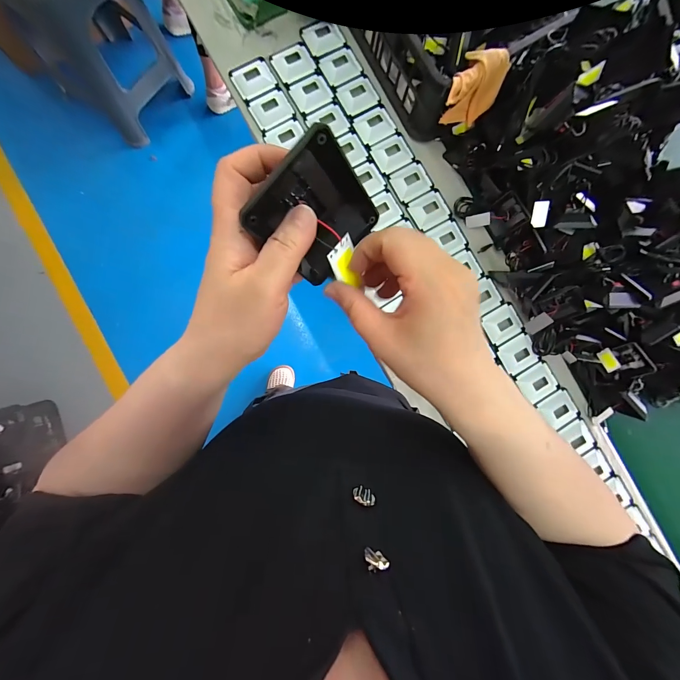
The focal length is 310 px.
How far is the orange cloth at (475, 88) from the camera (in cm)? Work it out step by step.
Opposite edges: (493, 48), (458, 125)
Actual size ~ 15.1 cm
Size in the image = sqrt((493 - 458)**2 + (125 - 48)**2) = 85 px
Depth = focal length * actual size / size in the image = 310 * 15.1 / 85 = 55.1 cm
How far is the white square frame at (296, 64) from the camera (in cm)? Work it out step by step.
Opposite edges: (276, 72), (310, 55)
Actual size ~ 7.7 cm
Size in the image = sqrt((310 - 276)**2 + (72 - 55)**2) = 38 px
Depth = focal length * actual size / size in the image = 310 * 7.7 / 38 = 62.8 cm
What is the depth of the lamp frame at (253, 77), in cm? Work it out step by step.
Opposite edges: (235, 88), (271, 70)
Actual size ~ 8.1 cm
Size in the image = sqrt((271 - 235)**2 + (88 - 70)**2) = 40 px
Depth = focal length * actual size / size in the image = 310 * 8.1 / 40 = 62.8 cm
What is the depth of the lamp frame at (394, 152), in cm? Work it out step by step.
Opposite edges: (375, 163), (407, 144)
Actual size ~ 7.5 cm
Size in the image = sqrt((407 - 375)**2 + (163 - 144)**2) = 37 px
Depth = focal length * actual size / size in the image = 310 * 7.5 / 37 = 62.8 cm
